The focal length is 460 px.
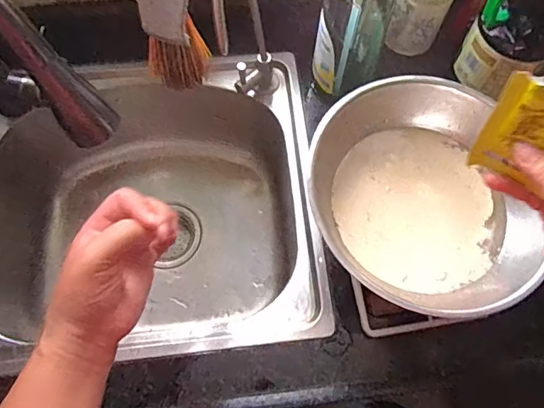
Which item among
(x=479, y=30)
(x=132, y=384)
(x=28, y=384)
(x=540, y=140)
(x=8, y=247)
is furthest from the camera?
(x=8, y=247)

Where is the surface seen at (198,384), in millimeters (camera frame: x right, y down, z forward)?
(-78, 193, 526)

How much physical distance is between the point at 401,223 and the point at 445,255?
0.06 meters

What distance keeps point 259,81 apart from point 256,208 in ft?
0.77

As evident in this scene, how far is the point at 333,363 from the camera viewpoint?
53.8cm

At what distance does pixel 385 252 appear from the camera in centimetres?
52.6

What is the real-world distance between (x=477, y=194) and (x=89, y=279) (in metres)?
0.44

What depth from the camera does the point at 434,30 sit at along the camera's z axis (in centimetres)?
65.2

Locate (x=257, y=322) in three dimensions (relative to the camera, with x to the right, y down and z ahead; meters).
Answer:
(-0.017, 0.137, 0.563)

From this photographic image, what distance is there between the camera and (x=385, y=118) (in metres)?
0.57

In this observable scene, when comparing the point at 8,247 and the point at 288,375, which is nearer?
the point at 288,375

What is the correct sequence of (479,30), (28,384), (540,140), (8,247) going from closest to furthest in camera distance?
(540,140)
(28,384)
(479,30)
(8,247)

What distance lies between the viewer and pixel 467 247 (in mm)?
532

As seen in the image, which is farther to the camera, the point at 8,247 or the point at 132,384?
the point at 8,247

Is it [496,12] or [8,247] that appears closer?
[496,12]

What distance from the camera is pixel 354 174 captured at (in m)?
0.56

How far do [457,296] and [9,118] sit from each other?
0.64 m

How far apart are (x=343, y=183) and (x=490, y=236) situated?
0.590 ft

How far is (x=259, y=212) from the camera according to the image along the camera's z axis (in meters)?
0.80

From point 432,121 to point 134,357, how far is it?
1.463ft

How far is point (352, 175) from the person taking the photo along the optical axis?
0.56 m

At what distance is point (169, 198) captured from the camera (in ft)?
2.71

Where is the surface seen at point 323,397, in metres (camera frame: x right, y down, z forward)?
(0.056, 0.206, 0.522)
